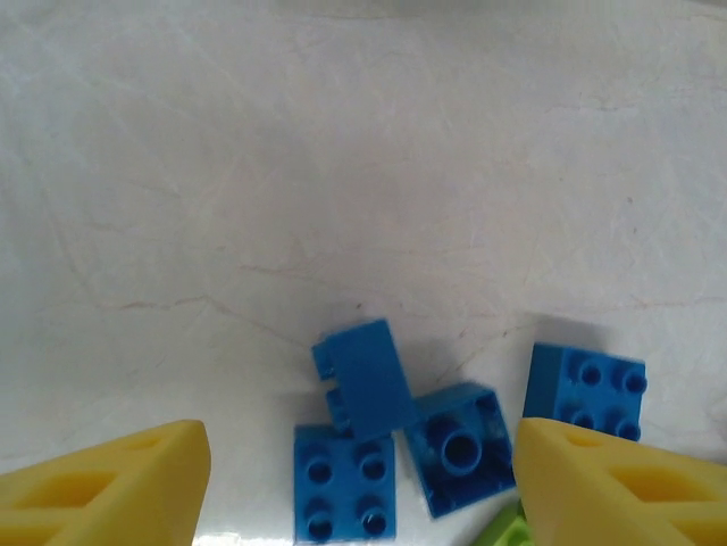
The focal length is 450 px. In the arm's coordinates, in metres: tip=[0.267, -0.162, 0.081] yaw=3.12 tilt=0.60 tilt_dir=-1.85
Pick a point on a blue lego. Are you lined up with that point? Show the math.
Blue lego: pixel (344, 474)
Going straight down, the gripper lands at: (336, 409)
Offset right in the picture ≈ 0.002 m
Offset up in the picture ≈ -0.020 m
Picture right, in the arm's axes = (cos(yaw), sin(yaw)) = (cos(3.12), sin(3.12)) = (-1.000, 0.022)
Picture up, in the arm's axes = (-sin(yaw), cos(yaw)) = (-0.022, -1.000)
Move = offset right * picture right + offset up * picture up = 0.002 * (-1.000, 0.022) + (-0.020) * (-0.022, -1.000) = (-0.002, 0.020) m
Goal = tip + move = (0.267, -0.162) + (-0.002, 0.020) = (0.265, -0.142) m
Length of the move = sqrt((-0.002)^2 + 0.020^2) = 0.02010 m
Lined up (within 0.02 m)? 0.02010 >= 0.02, so no
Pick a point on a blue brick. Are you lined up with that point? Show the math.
Blue brick: pixel (460, 448)
Going straight down, the gripper lands at: (336, 409)
Offset right in the picture ≈ 0.040 m
Offset up in the picture ≈ -0.015 m
Picture right, in the arm's axes = (cos(yaw), sin(yaw)) = (cos(3.12), sin(3.12)) = (-1.000, 0.022)
Picture up, in the arm's axes = (-sin(yaw), cos(yaw)) = (-0.022, -1.000)
Move = offset right * picture right + offset up * picture up = 0.040 * (-1.000, 0.022) + (-0.015) * (-0.022, -1.000) = (-0.040, 0.016) m
Goal = tip + move = (0.267, -0.162) + (-0.040, 0.016) = (0.227, -0.146) m
Length of the move = sqrt((-0.040)^2 + 0.016^2) = 0.043 m
Lined up (within 0.02 m)? 0.043 >= 0.02, so no
